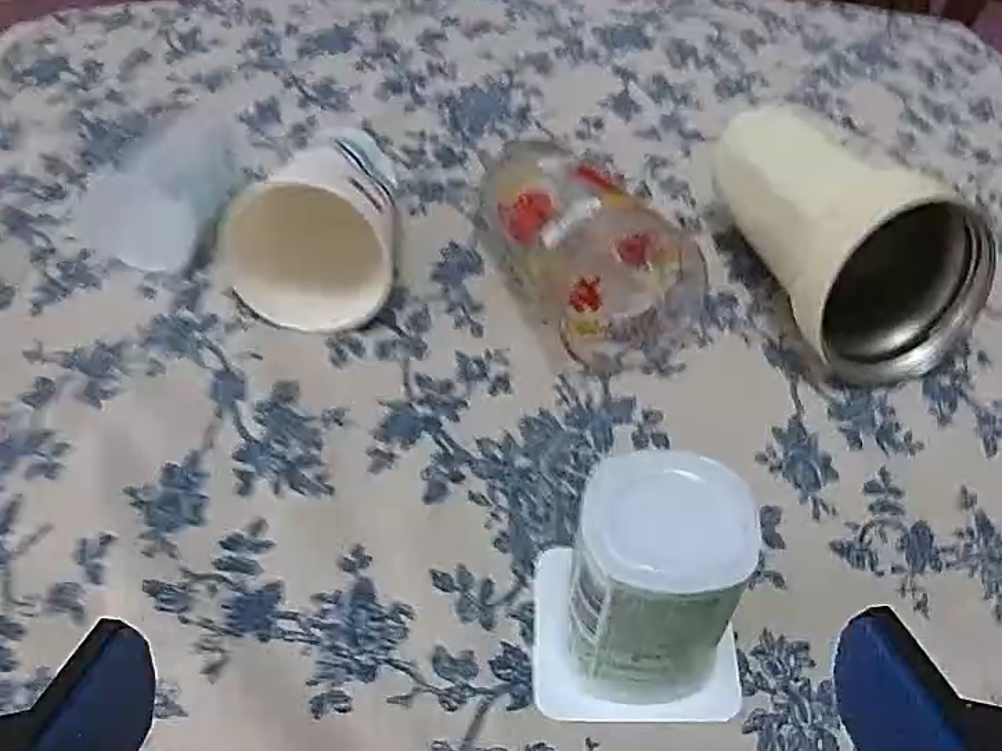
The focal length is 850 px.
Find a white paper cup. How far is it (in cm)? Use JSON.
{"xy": [309, 238], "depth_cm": 33.5}
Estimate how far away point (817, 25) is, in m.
0.713
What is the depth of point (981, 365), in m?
0.359
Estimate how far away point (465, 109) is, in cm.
52.6
